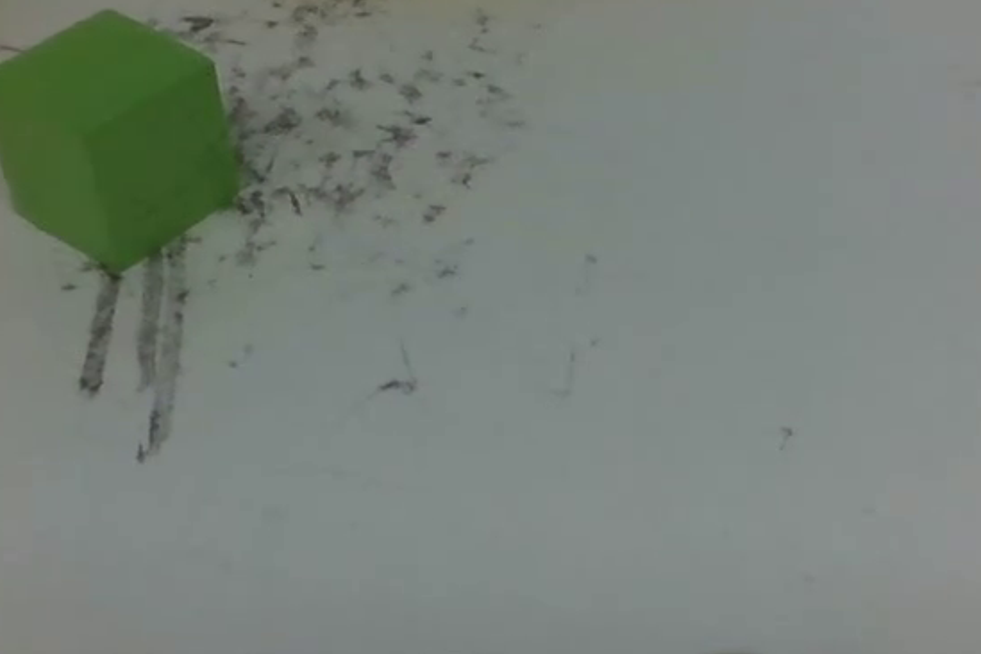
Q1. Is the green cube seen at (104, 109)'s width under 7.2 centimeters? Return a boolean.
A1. true

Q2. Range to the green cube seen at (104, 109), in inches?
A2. Maybe 12.5 inches.

